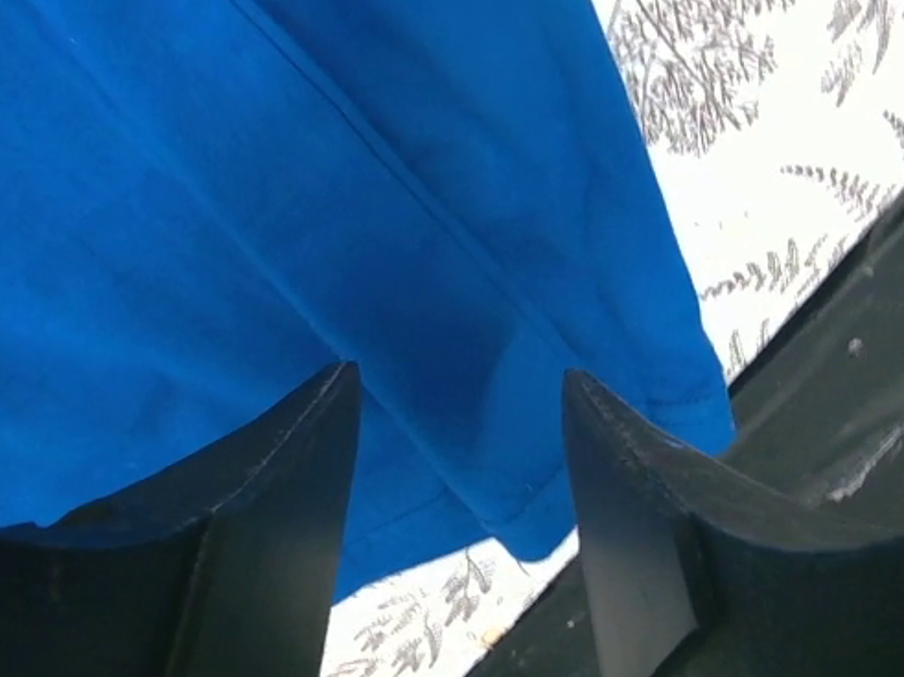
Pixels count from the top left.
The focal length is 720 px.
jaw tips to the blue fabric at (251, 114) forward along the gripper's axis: 3.1 cm.
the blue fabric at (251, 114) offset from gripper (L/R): 3.9 cm left.
